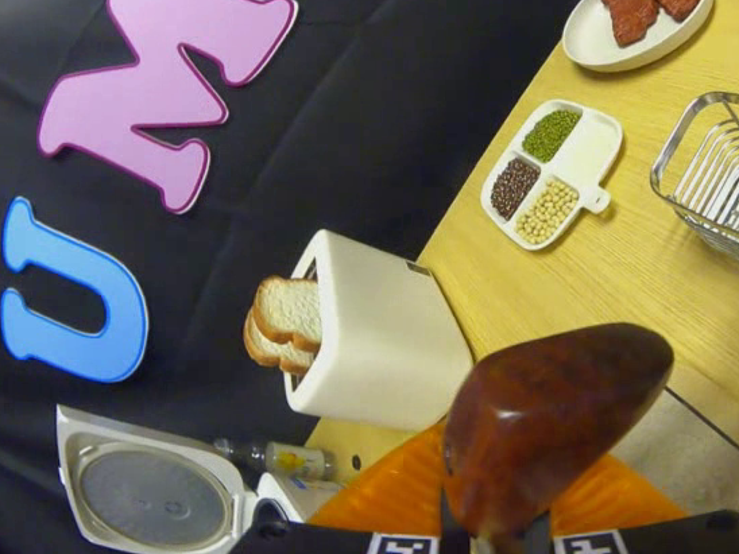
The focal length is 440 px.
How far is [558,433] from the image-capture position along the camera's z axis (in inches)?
2.53

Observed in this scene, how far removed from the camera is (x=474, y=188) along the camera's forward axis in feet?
1.70

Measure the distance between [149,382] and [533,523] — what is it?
0.77m

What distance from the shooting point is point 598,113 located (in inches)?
13.40

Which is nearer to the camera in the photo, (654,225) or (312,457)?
(654,225)

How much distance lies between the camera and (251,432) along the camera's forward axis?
776mm

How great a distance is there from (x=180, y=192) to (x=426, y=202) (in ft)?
1.25

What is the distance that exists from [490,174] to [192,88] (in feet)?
1.43

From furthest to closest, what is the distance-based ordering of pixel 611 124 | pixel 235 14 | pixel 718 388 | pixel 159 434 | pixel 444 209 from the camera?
1. pixel 444 209
2. pixel 235 14
3. pixel 159 434
4. pixel 611 124
5. pixel 718 388

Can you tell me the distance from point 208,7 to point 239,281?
45.9 centimetres

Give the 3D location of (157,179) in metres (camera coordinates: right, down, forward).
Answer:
(-0.322, -0.144, 0.568)

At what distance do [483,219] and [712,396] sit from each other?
339 mm

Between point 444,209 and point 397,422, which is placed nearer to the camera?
point 397,422

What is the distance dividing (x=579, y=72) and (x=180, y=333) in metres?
0.72

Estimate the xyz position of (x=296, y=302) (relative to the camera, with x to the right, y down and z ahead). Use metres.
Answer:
(-0.069, 0.028, 0.399)

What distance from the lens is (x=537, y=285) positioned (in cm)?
37.2

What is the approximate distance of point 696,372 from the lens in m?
0.21

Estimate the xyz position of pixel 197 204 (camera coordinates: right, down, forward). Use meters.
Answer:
(-0.260, -0.110, 0.596)

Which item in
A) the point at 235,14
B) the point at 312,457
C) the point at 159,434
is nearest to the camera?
the point at 159,434

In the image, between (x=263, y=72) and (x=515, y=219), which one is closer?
(x=515, y=219)

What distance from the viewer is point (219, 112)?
54.4 cm

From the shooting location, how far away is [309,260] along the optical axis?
475 mm

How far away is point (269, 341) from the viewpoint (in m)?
0.39
